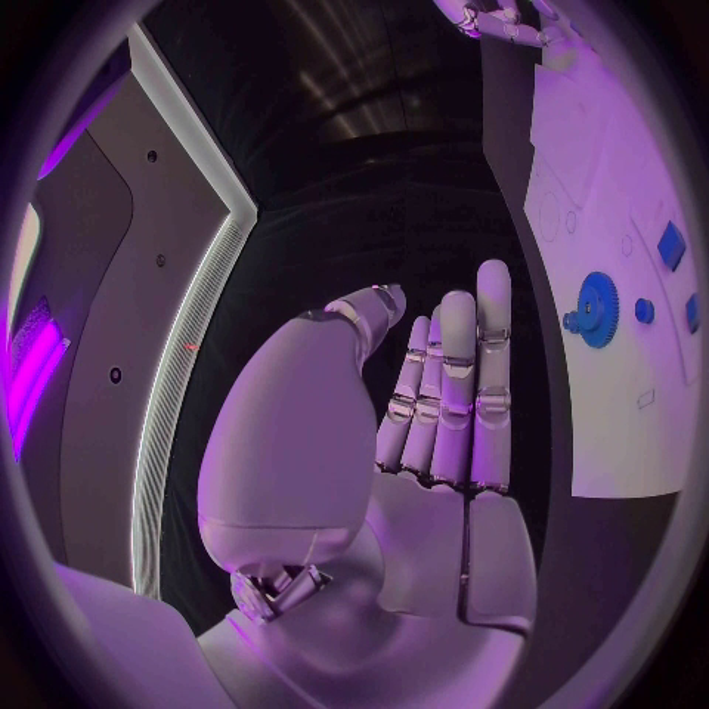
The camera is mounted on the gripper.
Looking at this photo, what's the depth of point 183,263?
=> 113.8 centimeters
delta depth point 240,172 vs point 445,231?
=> 64.6 centimeters
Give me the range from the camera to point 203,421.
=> 96.0 centimeters
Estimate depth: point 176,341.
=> 108.3 centimeters
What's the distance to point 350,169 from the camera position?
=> 115.5 centimeters
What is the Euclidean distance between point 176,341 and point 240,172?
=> 136.3 centimeters
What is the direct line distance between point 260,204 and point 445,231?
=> 167.7 centimeters
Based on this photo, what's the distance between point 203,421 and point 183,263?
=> 99.3 centimeters
